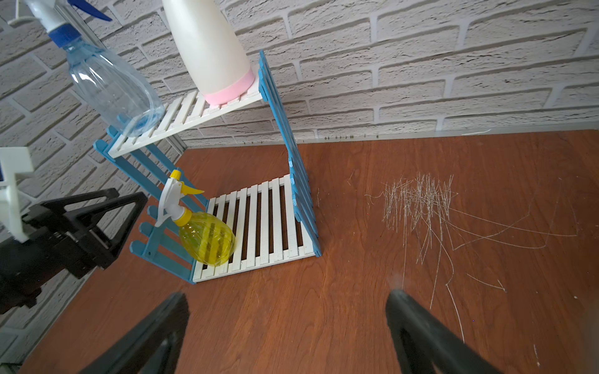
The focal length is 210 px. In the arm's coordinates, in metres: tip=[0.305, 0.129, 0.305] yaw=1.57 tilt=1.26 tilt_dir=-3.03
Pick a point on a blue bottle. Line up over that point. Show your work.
Blue bottle: at (113, 87)
Where the gripper would land: (359, 373)
Offset right in the picture ≈ -0.250 m
Offset up in the picture ≈ 0.274 m
Picture right, in the arm's axes = (cos(yaw), sin(yaw)) = (cos(1.57), sin(1.57)) = (0.001, 1.000)
Picture up, in the arm's axes = (-sin(yaw), cos(yaw)) = (-1.000, 0.001)
Move = offset right × picture right + offset up × picture up = -0.250 × (0.001, 1.000) + 0.274 × (-1.000, 0.001) = (-0.274, -0.250) m
Goal = tip + move = (0.305, 0.129) + (-0.274, -0.250) = (0.031, -0.121) m
Distance to move = √((-0.274)² + (-0.250)²) = 0.371 m
Lined up to begin with (within 0.02 m)? 0.371 ≥ 0.02, so no
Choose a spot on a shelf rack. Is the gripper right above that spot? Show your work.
Shelf rack: at (188, 111)
Where the gripper would land: (359, 373)
Offset right in the picture ≈ -0.178 m
Offset up in the picture ≈ 0.288 m
Picture right, in the arm's axes = (cos(yaw), sin(yaw)) = (cos(1.57), sin(1.57)) = (0.001, 1.000)
Picture up, in the arm's axes = (-sin(yaw), cos(yaw)) = (-1.000, 0.001)
Move = offset right × picture right + offset up × picture up = -0.178 × (0.001, 1.000) + 0.288 × (-1.000, 0.001) = (-0.288, -0.178) m
Goal = tip + move = (0.305, 0.129) + (-0.288, -0.178) = (0.017, -0.049) m
Distance to move = √((-0.288)² + (-0.178)²) = 0.339 m
Lined up (within 0.02 m)? 0.339 ≥ 0.02, so no
